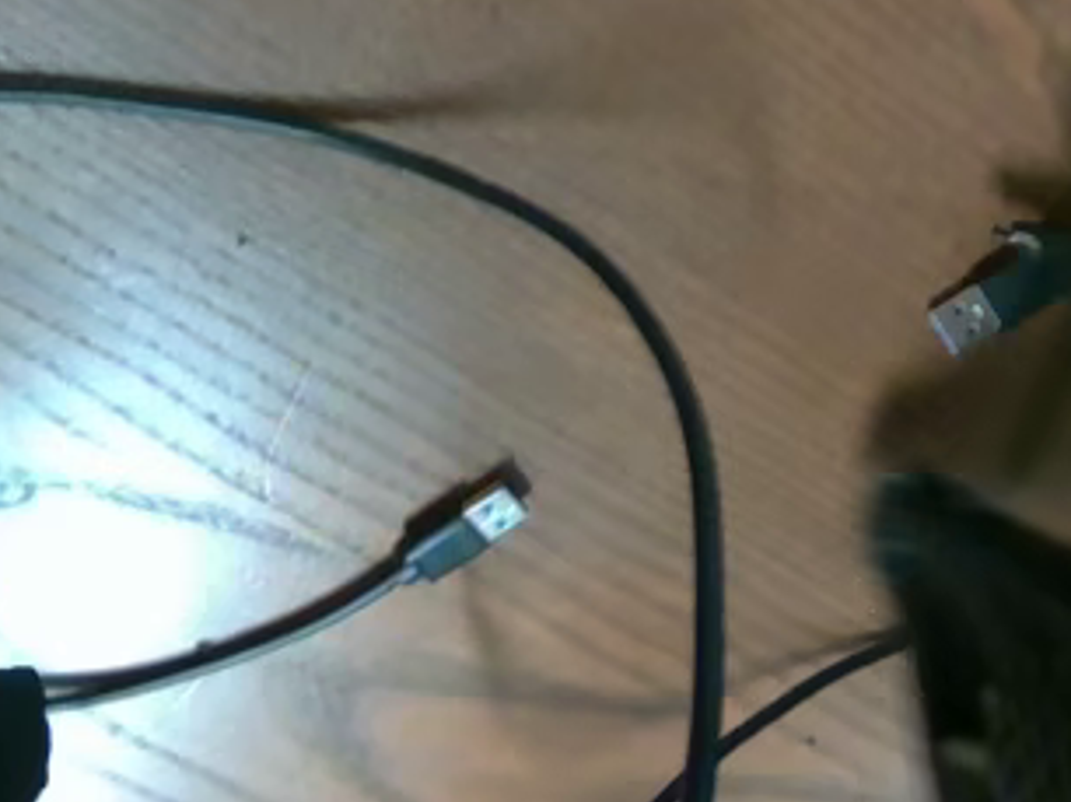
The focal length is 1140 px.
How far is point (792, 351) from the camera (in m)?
0.278
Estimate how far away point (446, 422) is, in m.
0.270
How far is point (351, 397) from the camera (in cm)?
26.3
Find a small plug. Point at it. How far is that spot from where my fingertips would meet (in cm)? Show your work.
Where the fingertips would meet: at (511, 722), depth: about 9.5 cm
Small plug: at (481, 513), depth: about 27.4 cm
Ahead = object depth - fingertip depth = 27.4 - 9.5 = 17.9 cm
Right of the fingertips: about -0.9 cm
Down from the fingertips: about 1.3 cm
Distance = sqrt(ahead^2 + right^2 + down^2) = sqrt(17.9^2 + (-0.9)^2 + 1.3^2) = 18.0 cm
